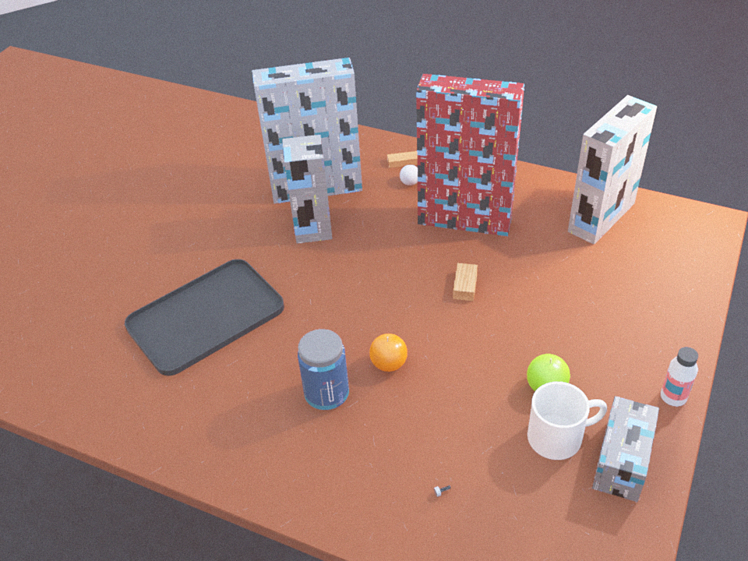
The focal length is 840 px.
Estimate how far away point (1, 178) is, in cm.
185.9
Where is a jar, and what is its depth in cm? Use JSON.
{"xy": [323, 369], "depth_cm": 130.2}
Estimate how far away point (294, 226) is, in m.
1.63
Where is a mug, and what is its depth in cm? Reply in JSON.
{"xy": [560, 411], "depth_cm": 133.9}
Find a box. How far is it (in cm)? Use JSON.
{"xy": [467, 152], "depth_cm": 153.3}
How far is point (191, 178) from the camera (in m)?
1.83
